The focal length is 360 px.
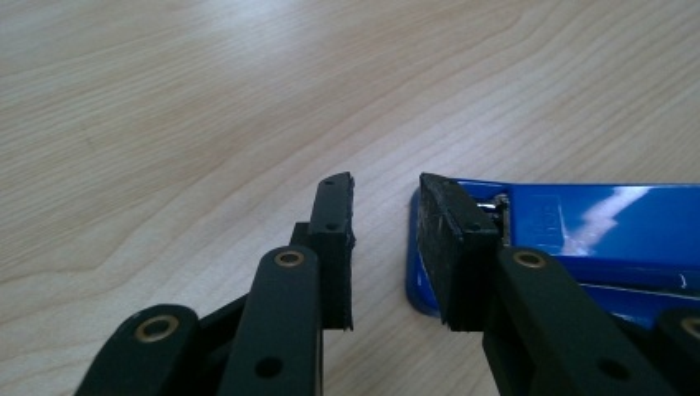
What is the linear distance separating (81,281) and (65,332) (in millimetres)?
17

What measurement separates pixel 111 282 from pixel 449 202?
11.9 centimetres

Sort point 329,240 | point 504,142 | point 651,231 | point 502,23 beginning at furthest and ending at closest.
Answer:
1. point 502,23
2. point 504,142
3. point 651,231
4. point 329,240

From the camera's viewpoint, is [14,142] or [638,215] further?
[14,142]

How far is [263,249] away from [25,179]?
0.100 m

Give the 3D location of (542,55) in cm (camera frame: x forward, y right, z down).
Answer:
(17.4, 9.4, -7.0)

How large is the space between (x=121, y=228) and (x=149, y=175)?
2.3 cm

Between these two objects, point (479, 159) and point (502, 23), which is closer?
point (479, 159)

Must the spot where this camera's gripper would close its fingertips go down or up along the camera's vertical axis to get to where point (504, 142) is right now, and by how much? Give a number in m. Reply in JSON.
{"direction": "up", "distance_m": 0.026}

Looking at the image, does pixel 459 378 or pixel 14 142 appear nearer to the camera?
pixel 459 378

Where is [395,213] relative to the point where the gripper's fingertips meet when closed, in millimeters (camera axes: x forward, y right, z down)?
(28, 8, 4)

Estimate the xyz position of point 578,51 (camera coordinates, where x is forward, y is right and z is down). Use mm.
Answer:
(176, 113, -72)

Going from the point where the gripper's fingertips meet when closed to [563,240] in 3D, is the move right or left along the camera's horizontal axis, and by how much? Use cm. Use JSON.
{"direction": "right", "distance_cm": 5.4}

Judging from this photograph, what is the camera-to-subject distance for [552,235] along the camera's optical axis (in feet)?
0.351

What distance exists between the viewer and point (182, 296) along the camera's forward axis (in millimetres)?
125

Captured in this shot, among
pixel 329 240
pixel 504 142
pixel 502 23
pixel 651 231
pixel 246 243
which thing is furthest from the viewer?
pixel 502 23

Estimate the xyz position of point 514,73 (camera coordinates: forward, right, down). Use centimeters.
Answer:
(16.9, 7.8, -5.9)

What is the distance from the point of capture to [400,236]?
0.136 meters

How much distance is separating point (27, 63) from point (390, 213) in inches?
6.92

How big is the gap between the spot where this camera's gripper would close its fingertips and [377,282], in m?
0.034

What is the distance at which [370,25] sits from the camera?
0.178 metres

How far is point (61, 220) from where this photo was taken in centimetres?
13.4

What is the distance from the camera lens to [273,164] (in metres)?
0.147

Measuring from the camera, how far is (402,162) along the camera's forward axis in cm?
14.9

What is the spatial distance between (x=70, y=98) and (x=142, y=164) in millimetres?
50

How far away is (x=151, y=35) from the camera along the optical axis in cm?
17.0

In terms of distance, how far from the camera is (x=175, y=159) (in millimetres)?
146
